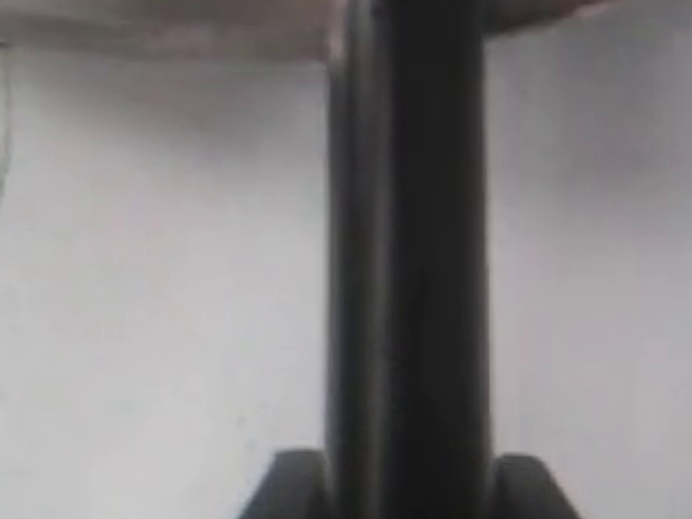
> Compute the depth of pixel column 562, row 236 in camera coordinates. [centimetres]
about 12.9 centimetres
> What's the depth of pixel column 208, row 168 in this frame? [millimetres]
about 135 millimetres
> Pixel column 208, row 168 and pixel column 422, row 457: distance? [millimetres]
about 52 millimetres
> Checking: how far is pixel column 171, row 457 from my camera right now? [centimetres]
about 14.0 centimetres
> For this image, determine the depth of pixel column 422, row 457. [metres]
about 0.097 metres
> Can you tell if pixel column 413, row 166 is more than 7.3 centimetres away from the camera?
yes
